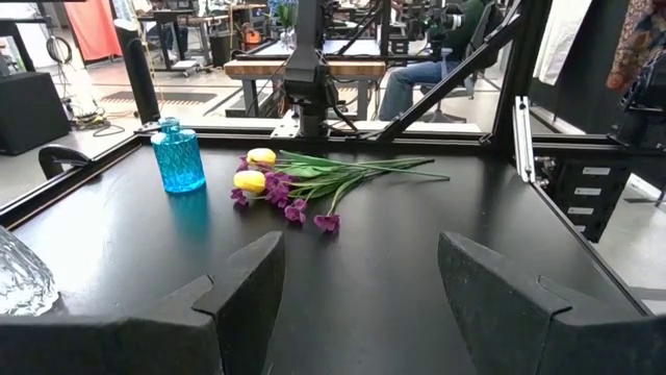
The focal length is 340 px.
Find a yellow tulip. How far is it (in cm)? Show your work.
Position in the image: (248, 178)
Endpoints: (233, 182), (264, 182)
Size in pixels = 264 − 233 = 31 px
True size ≈ 4.6 cm
Depth = focal length × true size ÷ size in pixels = 340 × 4.6 ÷ 31 = 50.5 cm
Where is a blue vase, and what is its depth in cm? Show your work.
Position in the image: (174, 141)
Endpoints: (168, 118), (187, 190)
Size in pixels = √((187 − 168)² + (190 − 118)²) = 74 px
True size ≈ 11.2 cm
Depth = focal length × true size ÷ size in pixels = 340 × 11.2 ÷ 74 = 51.5 cm
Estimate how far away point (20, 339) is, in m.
0.034
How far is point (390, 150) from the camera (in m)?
0.653
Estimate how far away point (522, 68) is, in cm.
56.5
